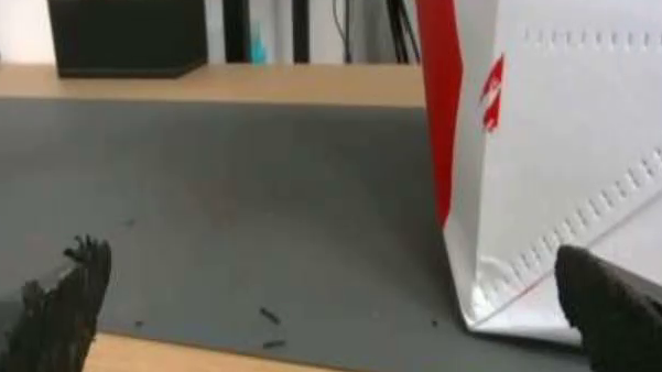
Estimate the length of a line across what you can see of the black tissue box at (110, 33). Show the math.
Physical size: about 22.7 cm
Edge pixels: (53, 37), (204, 28)
Apparent size = sqrt((204 - 53)^2 + (37 - 28)^2) = 151 px
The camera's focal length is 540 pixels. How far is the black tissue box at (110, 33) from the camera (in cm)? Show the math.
Depth = focal length * physical size / apparent size = 540 * 22.7 / 151 = 81.2 cm
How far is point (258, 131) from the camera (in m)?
0.539
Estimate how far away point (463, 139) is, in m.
0.239
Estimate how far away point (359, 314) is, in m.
0.268
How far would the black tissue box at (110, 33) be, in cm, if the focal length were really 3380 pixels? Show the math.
Depth = focal length * physical size / apparent size = 3380 * 22.7 / 151 = 508.1 cm
